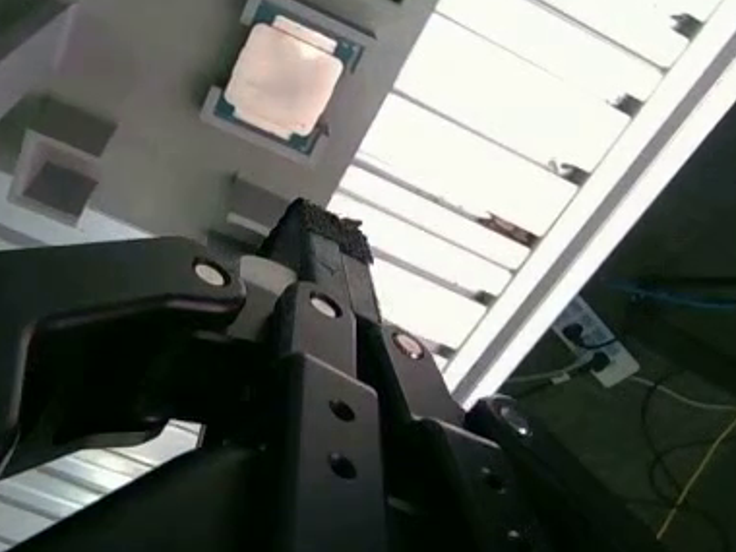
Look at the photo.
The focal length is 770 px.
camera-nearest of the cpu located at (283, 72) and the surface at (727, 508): the cpu located at (283, 72)
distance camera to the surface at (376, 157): 0.375 meters
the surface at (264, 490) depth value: 0.082 meters
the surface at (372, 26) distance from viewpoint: 0.335 meters
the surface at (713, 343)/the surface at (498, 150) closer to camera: the surface at (498, 150)
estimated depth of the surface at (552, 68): 0.361 meters
